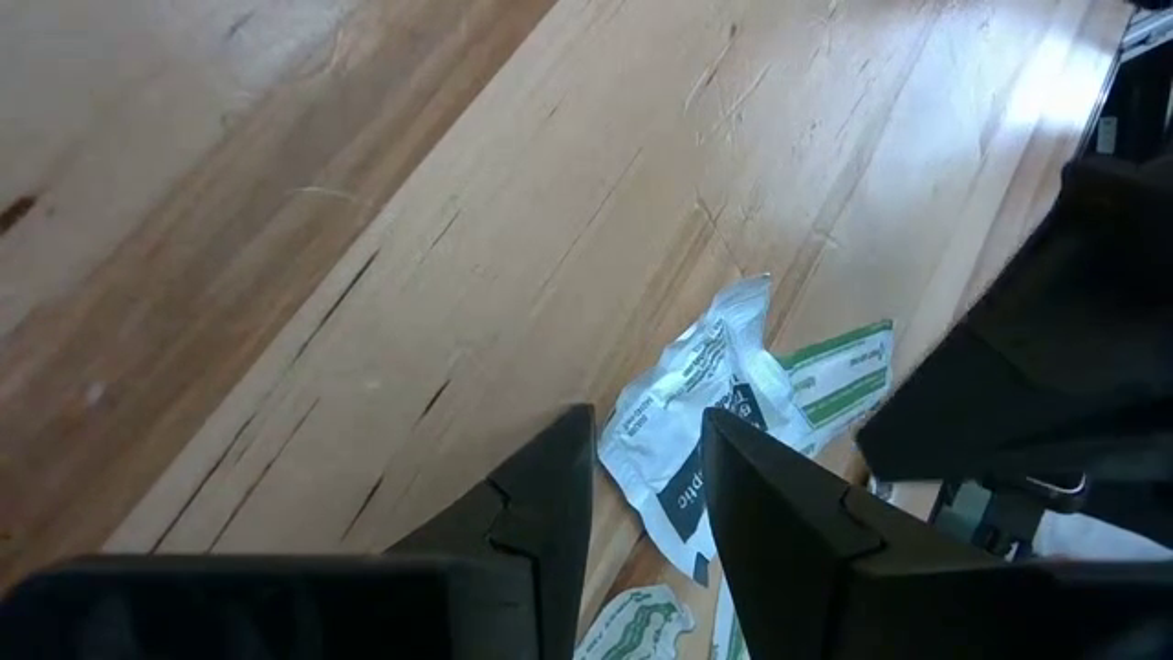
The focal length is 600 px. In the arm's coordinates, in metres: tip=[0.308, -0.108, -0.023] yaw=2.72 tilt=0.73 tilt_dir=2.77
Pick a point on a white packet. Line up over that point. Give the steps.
White packet: at (671, 424)
Going straight down, the gripper lands at: (629, 430)
Error right in the image: about 0.011 m
Error up in the image: about -0.002 m
Image right, in the arm's axes = (cos(yaw), sin(yaw)) = (cos(2.72), sin(2.72)) = (-0.912, 0.409)
Image up, in the arm's axes = (-sin(yaw), cos(yaw)) = (-0.409, -0.912)
Move = error right * image right + error up * image up = 0.011 * (-0.912, 0.409) + (-0.002) * (-0.409, -0.912) = (-0.009, 0.006) m
Target = tip + move = (0.308, -0.108) + (-0.009, 0.006) = (0.299, -0.102) m
Length of the move = sqrt((-0.009)^2 + 0.006^2) = 0.011 m
Lined up to begin with (within 0.02 m)? 0.011 < 0.02, so yes
